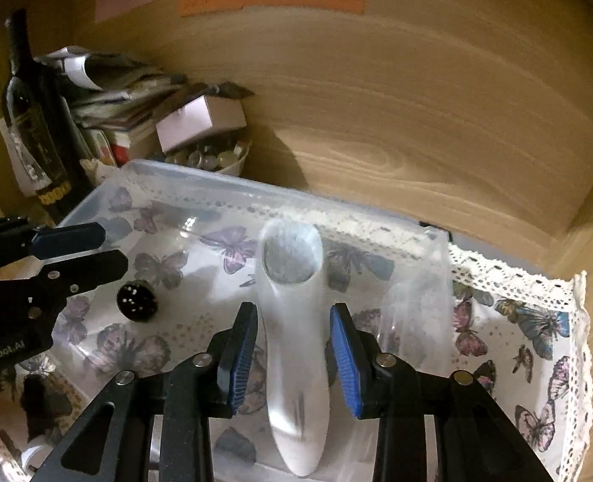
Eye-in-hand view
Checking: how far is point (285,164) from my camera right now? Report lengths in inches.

12.1 in

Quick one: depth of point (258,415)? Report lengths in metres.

0.134 m

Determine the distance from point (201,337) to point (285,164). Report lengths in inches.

8.6 in

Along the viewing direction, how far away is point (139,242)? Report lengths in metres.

0.223 m

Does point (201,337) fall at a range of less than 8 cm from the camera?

nope

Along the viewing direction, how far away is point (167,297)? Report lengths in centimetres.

18.6 cm

